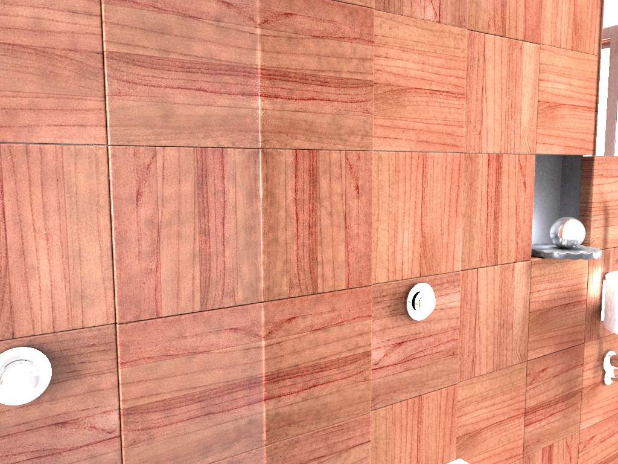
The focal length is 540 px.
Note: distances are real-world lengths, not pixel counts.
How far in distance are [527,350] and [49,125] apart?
2.59 ft

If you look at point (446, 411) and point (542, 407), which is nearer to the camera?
point (542, 407)

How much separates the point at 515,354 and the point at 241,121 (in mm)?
682

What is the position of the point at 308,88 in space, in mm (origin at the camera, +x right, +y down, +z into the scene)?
(-1, -247, 923)

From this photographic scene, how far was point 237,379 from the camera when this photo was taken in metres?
1.10

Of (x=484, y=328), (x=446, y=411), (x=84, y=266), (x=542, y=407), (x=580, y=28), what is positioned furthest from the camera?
(x=84, y=266)

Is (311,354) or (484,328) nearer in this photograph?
(484,328)

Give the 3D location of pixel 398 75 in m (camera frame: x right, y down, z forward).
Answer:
(0.12, -0.22, 0.74)

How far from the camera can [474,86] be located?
24.8 inches

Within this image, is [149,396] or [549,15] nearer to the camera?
[549,15]

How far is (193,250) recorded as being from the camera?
103 cm

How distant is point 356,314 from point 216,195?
1.24 feet

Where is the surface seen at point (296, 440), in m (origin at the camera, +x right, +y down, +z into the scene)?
(-0.02, 0.40, 1.04)

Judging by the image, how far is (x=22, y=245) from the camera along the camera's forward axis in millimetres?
874

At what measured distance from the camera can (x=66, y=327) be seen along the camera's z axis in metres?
0.92

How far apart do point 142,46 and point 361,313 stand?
597 mm

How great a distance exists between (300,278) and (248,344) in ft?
0.73

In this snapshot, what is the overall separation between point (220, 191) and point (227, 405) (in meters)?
0.44

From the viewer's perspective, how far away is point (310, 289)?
96 centimetres

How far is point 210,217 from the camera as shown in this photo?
1.04 metres

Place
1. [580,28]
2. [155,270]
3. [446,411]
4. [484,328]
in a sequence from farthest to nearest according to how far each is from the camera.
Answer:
[155,270] → [446,411] → [484,328] → [580,28]

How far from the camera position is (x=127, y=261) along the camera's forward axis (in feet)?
3.15

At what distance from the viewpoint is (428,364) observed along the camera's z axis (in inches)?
28.5
